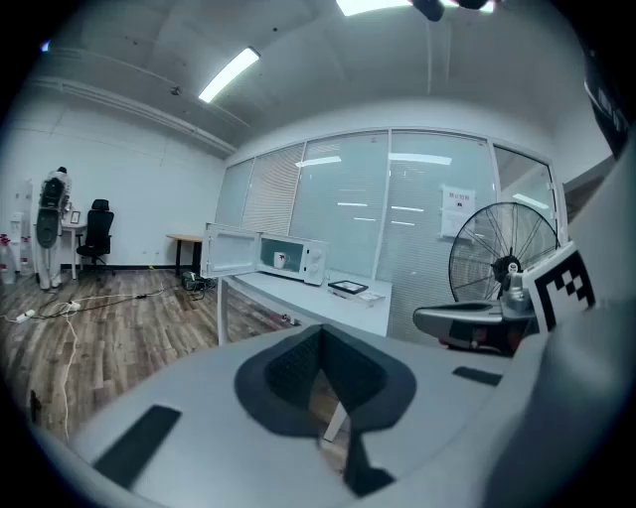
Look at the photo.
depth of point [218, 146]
~237.5 cm

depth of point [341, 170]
~155.5 cm

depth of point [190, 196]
~233.6 cm

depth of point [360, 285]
~82.8 cm

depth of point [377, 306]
~64.9 cm

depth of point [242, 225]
~230.6 cm

